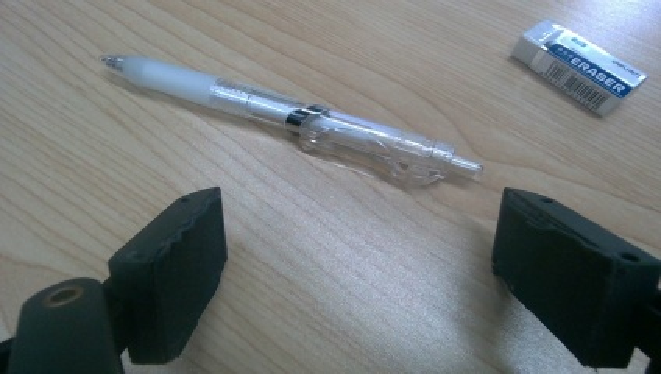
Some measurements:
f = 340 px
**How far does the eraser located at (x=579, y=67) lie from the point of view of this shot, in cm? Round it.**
13 cm.

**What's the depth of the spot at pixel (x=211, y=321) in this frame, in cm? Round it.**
9 cm.

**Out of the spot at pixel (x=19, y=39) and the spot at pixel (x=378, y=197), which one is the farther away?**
The spot at pixel (x=19, y=39).

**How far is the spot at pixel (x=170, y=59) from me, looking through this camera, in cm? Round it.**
14 cm.

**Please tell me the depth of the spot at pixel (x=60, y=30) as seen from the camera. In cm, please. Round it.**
15 cm.

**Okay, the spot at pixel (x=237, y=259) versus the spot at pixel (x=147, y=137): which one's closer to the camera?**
The spot at pixel (x=237, y=259).

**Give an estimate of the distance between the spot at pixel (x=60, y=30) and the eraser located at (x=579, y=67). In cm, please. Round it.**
22 cm.

